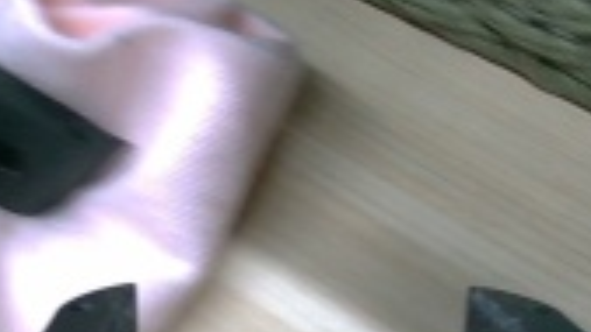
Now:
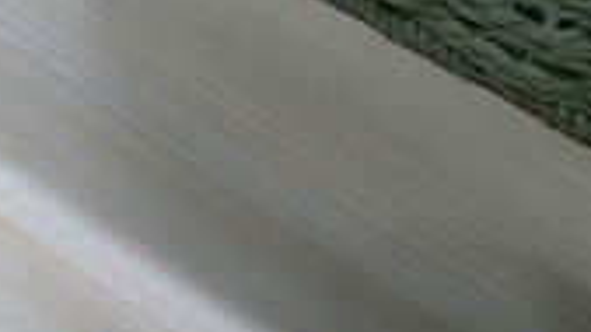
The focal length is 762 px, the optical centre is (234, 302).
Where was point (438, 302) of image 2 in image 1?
out of view
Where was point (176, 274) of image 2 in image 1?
[351, 311]
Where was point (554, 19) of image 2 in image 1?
out of view
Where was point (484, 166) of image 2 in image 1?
out of view
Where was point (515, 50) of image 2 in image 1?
out of view
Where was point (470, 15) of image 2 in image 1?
out of view
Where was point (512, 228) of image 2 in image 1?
out of view
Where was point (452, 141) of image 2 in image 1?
out of view
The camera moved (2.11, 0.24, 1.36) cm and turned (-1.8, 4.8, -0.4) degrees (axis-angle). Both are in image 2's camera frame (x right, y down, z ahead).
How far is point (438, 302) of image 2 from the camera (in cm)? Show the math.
Same point in image 1: out of view, so can't triangulate
Depth ≈ 13.5 cm
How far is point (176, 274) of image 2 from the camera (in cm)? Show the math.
Same point in image 1: (351, 311)
Lens distortion: small
Corrected for the turn = (351, 311) rotated by (1.8, -4.8, 0.4) degrees = (286, 288)
Disparity in x = 286 - 176 = 110 px
Pixels from centre = 286 - 234 = 52 px
Depth = (focal length * move right - pixels from centre * move ahead) / disparity = (762 * 2.11 - 52 * 1.36) / 110 = (1607.82 - 70.72) / 110 = 1537.1 / 110 = 14.0 cm
